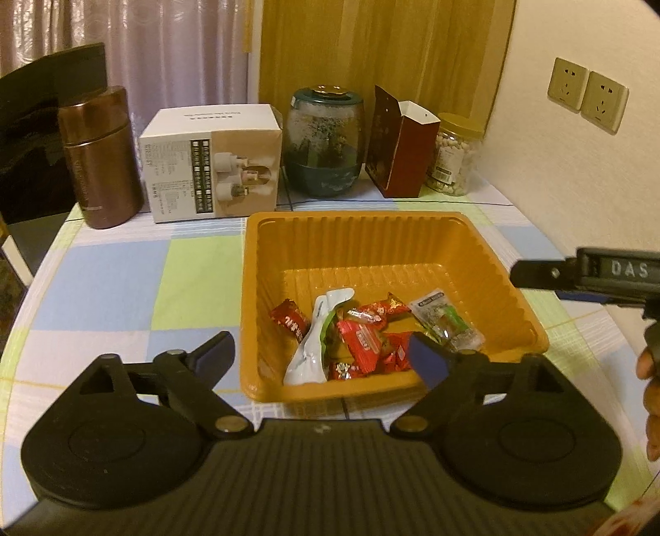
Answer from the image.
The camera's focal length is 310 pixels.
Operator: Of the spot at pixel (x=511, y=298) and the spot at pixel (x=458, y=60), is the latter farther from the camera?
a. No
b. Yes
Robot: b.
Operator: What's the depth of the spot at pixel (x=112, y=41) in this frame?
a. 63.2 inches
b. 31.1 inches
c. 259.9 inches
d. 128.1 inches
Robot: b.
Operator: Checking: how far is the spot at pixel (x=112, y=41) from the spot at pixel (x=458, y=60)?
a. 72.3 inches
b. 50.5 inches
Robot: b.
Operator: Find the distance between the spot at pixel (x=511, y=298) and the spot at pixel (x=222, y=80).
a. 23.0 inches
b. 49.7 inches
c. 107.8 inches
d. 10.6 inches
Robot: b.
Operator: depth of the spot at pixel (x=255, y=361)
a. 34.0 inches
b. 16.3 inches
c. 7.8 inches
d. 3.7 inches
Robot: c.
Operator: What's the camera's distance to the spot at pixel (x=222, y=80)?
a. 41.7 inches
b. 81.5 inches
c. 159.5 inches
d. 21.3 inches
Robot: a.
